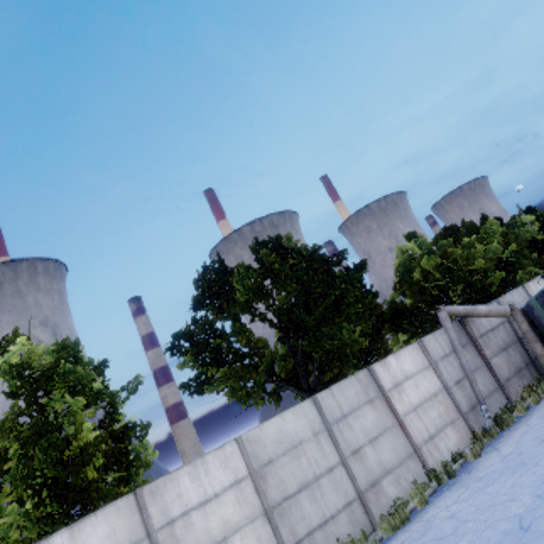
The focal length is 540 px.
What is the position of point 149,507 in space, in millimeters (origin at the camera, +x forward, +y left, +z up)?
(13416, 2737, -5098)

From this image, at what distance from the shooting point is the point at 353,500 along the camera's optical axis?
16371mm

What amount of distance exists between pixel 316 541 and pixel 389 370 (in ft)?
20.2

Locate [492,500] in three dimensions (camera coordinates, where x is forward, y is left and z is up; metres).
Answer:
(13.49, -5.03, -5.02)

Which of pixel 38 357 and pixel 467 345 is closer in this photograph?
pixel 38 357

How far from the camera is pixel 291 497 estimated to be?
15400mm

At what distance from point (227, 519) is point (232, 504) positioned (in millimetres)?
345

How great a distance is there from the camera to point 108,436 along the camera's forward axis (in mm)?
14769

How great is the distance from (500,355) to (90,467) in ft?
53.8

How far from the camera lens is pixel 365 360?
94.7 feet

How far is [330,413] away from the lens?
686 inches

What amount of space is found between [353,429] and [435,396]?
4.09 m

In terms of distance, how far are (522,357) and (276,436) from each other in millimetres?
13064

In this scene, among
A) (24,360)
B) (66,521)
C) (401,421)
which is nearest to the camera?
(66,521)

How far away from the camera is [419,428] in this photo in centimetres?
1895

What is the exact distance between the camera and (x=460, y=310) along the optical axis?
2230 centimetres

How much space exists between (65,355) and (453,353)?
13.9m

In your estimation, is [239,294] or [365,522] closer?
[365,522]

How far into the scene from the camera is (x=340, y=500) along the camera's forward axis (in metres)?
16.1

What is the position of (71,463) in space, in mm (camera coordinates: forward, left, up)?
(14102, 4774, -4397)

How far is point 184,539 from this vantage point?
13.6 meters

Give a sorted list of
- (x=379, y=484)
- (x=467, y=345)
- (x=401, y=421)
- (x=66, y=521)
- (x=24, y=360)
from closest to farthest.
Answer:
(x=66, y=521)
(x=24, y=360)
(x=379, y=484)
(x=401, y=421)
(x=467, y=345)

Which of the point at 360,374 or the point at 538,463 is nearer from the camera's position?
the point at 538,463
